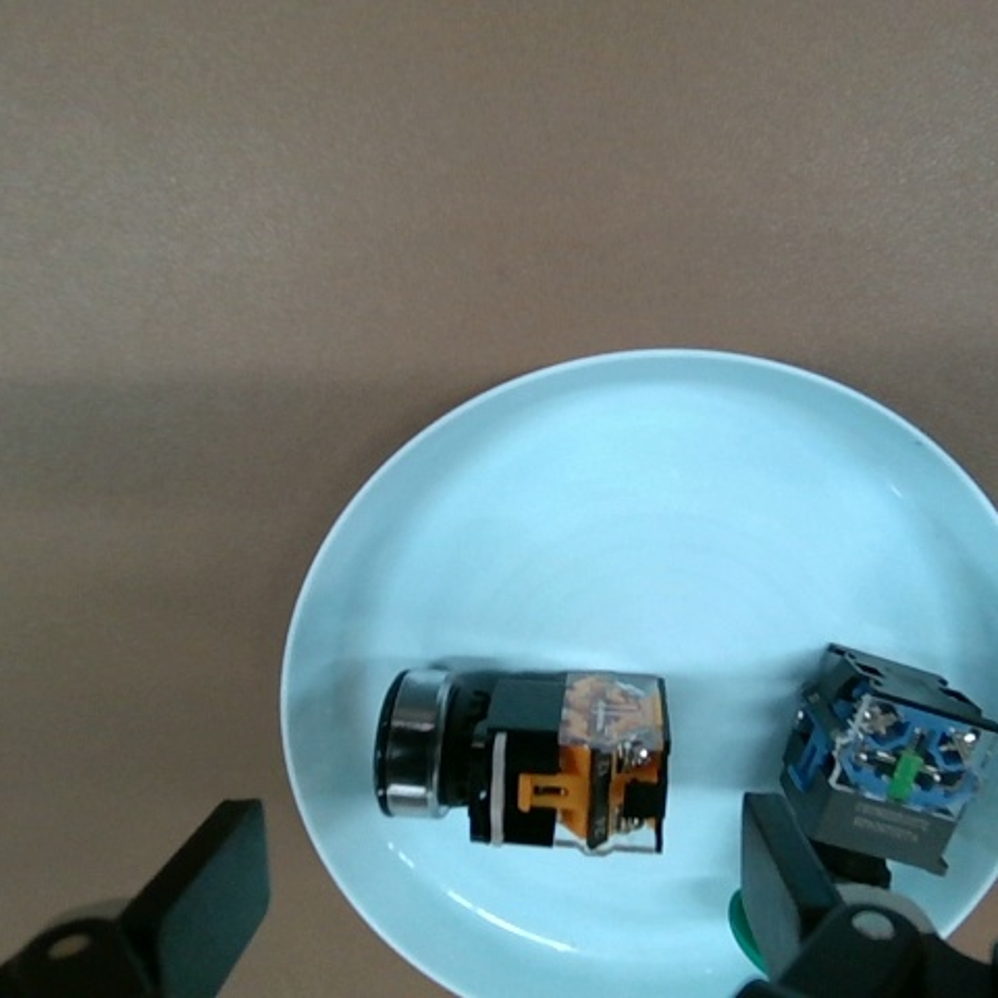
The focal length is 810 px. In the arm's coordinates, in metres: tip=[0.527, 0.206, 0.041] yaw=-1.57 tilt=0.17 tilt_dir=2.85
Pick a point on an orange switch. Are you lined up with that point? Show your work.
Orange switch: pixel (539, 757)
Going straight down, the gripper lands at: (515, 775)
Gap right in the image ~ 0.005 m
Gap up in the image ~ 0.004 m
Image right, in the arm's axes = (cos(yaw), sin(yaw)) = (cos(-1.57), sin(-1.57)) = (0.001, -1.000)
Image up, in the arm's axes = (-sin(yaw), cos(yaw)) = (1.000, 0.001)
Move = gap right * image right + gap up * image up = 0.005 * (0.001, -1.000) + 0.004 * (1.000, 0.001) = (0.004, -0.005) m
Goal = tip + move = (0.527, 0.206) + (0.004, -0.005) = (0.531, 0.201) m
Length of the move = sqrt(0.004**2 + (-0.005)**2) = 0.006 m
Lined up (within 0.02 m)? 0.006 < 0.02, so yes
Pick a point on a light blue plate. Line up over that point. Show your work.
Light blue plate: pixel (678, 520)
Going straight down, the gripper lands at: (515, 775)
Gap right in the image ~ 0.038 m
Gap up in the image ~ 0.048 m
Image right, in the arm's axes = (cos(yaw), sin(yaw)) = (cos(-1.57), sin(-1.57)) = (0.001, -1.000)
Image up, in the arm's axes = (-sin(yaw), cos(yaw)) = (1.000, 0.001)
Move = gap right * image right + gap up * image up = 0.038 * (0.001, -1.000) + 0.048 * (1.000, 0.001) = (0.048, -0.038) m
Goal = tip + move = (0.527, 0.206) + (0.048, -0.038) = (0.575, 0.168) m
Length of the move = sqrt(0.048**2 + (-0.038)**2) = 0.061 m
Lined up to begin with (within 0.02 m)? 0.061 >= 0.02, so no
